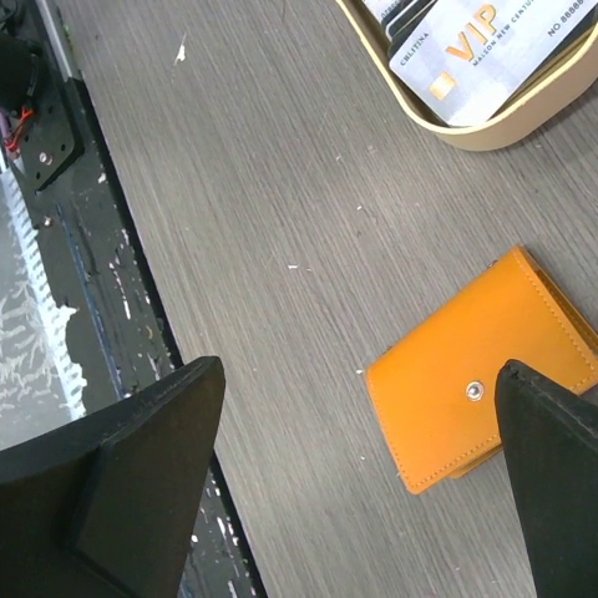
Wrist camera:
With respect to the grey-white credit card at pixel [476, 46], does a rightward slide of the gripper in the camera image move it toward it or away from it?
toward it
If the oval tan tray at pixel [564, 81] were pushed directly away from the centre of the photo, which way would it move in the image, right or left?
right
